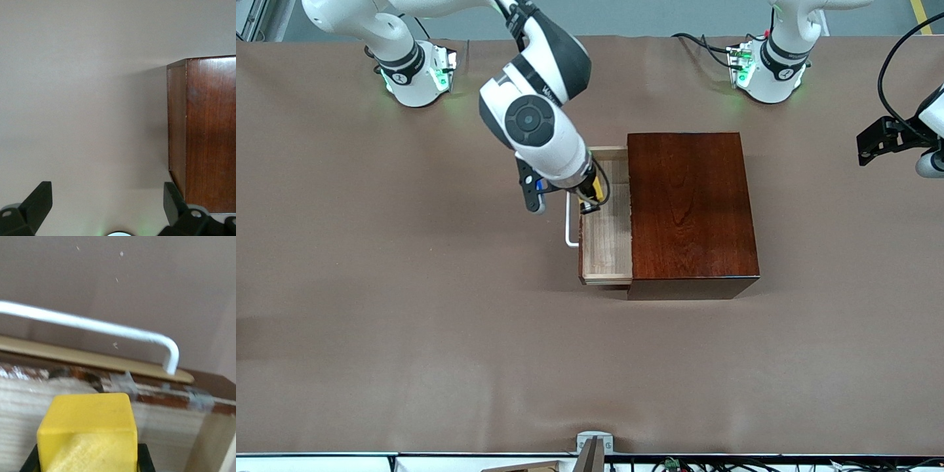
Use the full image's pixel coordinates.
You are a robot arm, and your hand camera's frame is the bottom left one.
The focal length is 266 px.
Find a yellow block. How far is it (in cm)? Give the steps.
Pixel: (87, 451)
Endpoints: (38, 455), (138, 451)
Size in the image = √((138 - 38)² + (455 - 451)²) = 100 px
Real size ≈ 5.1 cm
Depth = focal length · real size / size in the image = 266 · 5.1 / 100 = 13.6 cm
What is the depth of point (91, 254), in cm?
32.7
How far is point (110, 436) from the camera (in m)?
0.134
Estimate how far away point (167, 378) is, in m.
0.217
